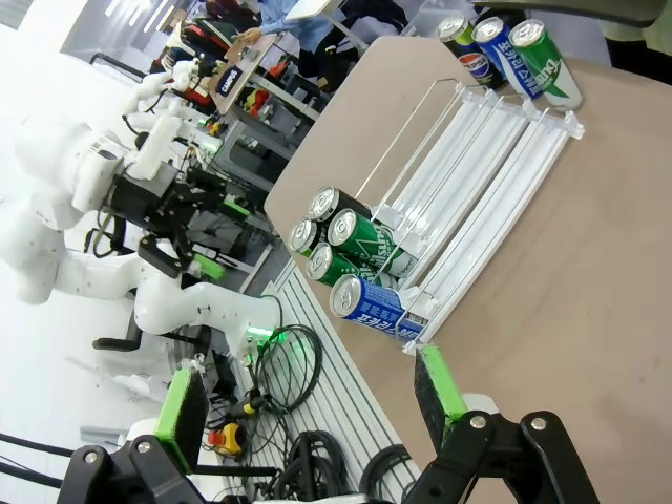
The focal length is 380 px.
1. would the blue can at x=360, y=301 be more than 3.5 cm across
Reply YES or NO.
YES
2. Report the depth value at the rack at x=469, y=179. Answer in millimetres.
527
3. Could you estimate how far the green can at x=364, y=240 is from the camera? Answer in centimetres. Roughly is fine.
48
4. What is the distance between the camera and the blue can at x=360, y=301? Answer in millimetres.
418
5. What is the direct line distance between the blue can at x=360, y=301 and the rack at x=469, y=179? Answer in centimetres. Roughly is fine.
26
